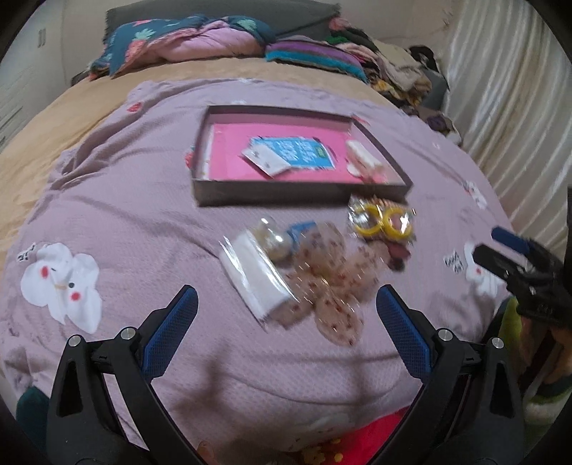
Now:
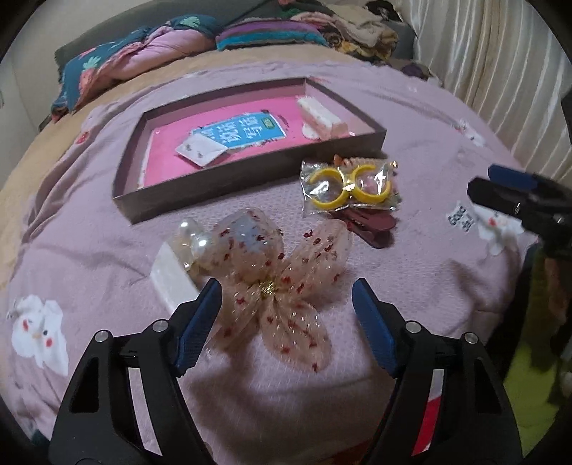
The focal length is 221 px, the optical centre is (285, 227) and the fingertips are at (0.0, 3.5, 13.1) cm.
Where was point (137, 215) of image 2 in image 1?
[207, 200]
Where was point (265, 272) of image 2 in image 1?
[328, 269]
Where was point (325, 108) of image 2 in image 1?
[368, 152]
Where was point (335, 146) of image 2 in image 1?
[373, 188]
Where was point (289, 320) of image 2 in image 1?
[337, 305]
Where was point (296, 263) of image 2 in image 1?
[352, 266]
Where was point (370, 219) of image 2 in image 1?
[391, 248]
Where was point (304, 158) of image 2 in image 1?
[351, 192]
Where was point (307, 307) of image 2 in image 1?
[352, 298]
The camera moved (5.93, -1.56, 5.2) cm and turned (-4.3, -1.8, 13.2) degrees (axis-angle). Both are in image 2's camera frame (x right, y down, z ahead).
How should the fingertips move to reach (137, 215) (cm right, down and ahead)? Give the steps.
In image 1: (207, 200)
Lens distortion: too large to triangulate
Estimated depth ≈ 17.9 cm
Right of the camera ≈ -14.5 cm
Down from the camera ≈ -1.2 cm
From the fingertips = (right, down, depth) − fingertips = (-14.5, -1.2, 17.9) − (0.0, 3.5, 13.1) = (-14.5, -4.7, 4.8) cm
Would closing now pinch that exact spot? no
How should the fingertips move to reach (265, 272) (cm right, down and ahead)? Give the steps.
In image 1: (328, 269)
Lens distortion: small
Corrected for the turn = (328, 269) rotated by (4.3, 1.8, -13.2) degrees = (341, 241)
Shift in x = 341 − 265 = 76 px
Pixels from centre = 341 − 285 = 56 px
Depth = (focal length × move right − pixels from centre × move ahead) ÷ shift = (221 × 5.93 − 56 × 5.2) ÷ 76 = (1310.53 − 291.2) ÷ 76 = 1019.33 ÷ 76 = 13.4 cm
Right of the camera = (x − centre x) × depth ÷ focal length = (265 − 285) × 13.4 ÷ 221 = -1.2 cm
Down from the camera = (y − centre y) × depth ÷ focal length = (272 − 227) × 13.4 ÷ 221 = 2.7 cm
From the fingertips = (right, down, depth) − fingertips = (-1.2, 2.7, 13.4) − (0.0, 3.5, 13.1) = (-1.2, -0.8, 0.3) cm
Would closing now pinch that exact spot? maybe
